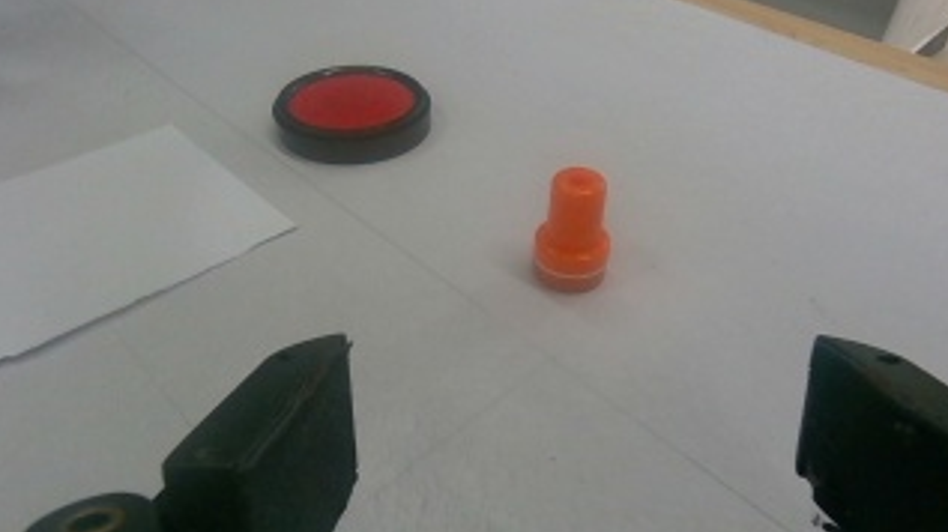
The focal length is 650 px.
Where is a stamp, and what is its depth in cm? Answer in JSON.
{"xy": [575, 228], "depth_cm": 21.2}
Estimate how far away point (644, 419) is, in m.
0.19
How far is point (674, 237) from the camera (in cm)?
24.9
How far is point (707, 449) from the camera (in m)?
0.18
